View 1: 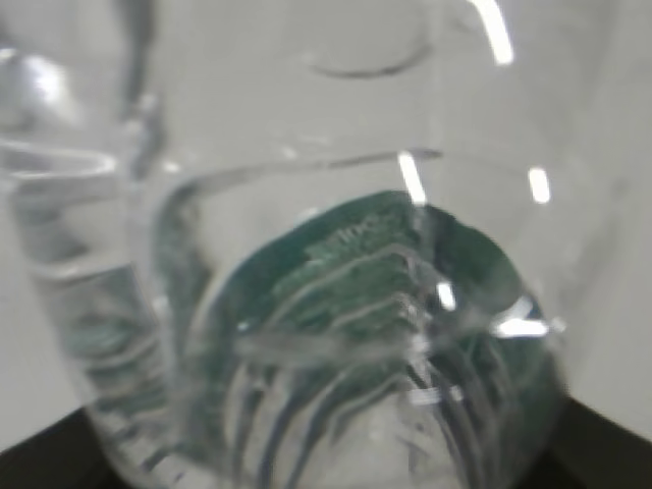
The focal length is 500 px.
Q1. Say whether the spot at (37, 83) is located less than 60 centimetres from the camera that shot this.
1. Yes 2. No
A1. 1.

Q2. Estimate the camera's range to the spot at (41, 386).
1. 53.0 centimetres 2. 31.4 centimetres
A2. 2.

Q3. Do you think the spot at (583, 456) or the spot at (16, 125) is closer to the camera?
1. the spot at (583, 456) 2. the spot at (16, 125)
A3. 1.

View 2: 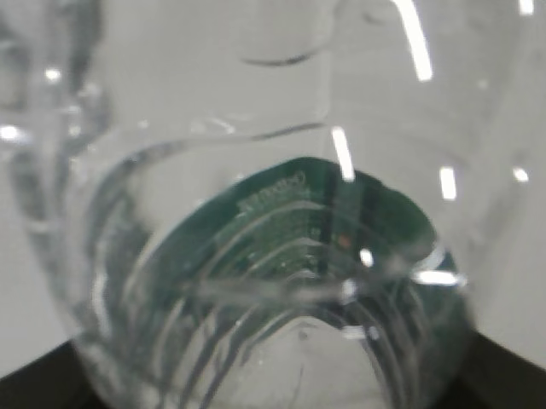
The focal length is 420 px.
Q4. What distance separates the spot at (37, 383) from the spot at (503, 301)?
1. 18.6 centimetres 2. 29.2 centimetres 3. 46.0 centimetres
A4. 2.

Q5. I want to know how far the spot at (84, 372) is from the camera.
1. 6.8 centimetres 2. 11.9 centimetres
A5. 1.

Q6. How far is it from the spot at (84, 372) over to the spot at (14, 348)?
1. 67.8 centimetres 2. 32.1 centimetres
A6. 2.

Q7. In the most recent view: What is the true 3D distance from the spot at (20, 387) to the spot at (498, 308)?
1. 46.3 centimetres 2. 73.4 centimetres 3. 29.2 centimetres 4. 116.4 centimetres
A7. 3.

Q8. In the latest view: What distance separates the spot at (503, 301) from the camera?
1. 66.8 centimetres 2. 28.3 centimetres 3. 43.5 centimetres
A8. 2.

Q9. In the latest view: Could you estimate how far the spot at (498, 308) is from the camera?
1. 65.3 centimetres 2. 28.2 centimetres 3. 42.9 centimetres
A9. 2.

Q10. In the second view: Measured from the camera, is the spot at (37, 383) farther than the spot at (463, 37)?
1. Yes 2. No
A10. 2.

